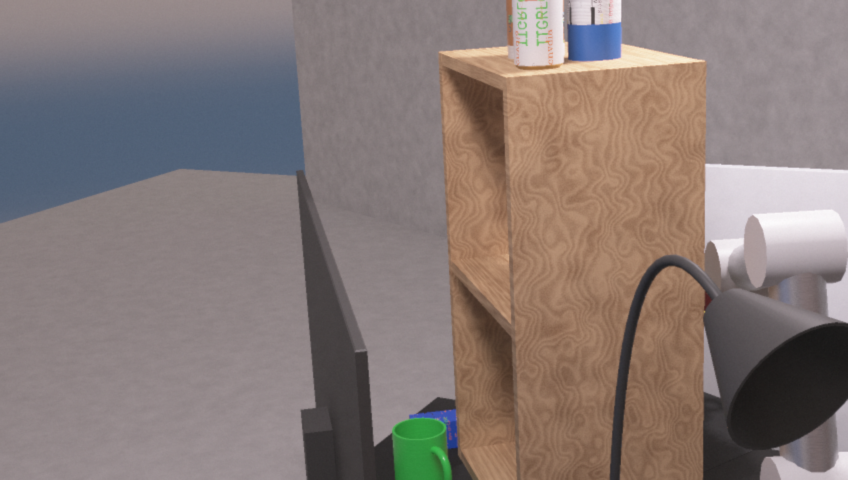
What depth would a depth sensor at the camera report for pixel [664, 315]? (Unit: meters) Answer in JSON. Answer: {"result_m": 1.29}
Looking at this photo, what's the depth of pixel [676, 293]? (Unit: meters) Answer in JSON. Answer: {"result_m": 1.28}
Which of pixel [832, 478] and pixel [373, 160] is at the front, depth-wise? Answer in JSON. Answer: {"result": "pixel [832, 478]"}
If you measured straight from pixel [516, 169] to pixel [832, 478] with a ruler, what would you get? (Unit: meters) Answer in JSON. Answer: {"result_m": 0.45}
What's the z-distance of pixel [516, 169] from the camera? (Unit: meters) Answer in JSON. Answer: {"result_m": 1.21}
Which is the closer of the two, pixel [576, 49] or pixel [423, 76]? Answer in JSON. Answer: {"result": "pixel [576, 49]"}
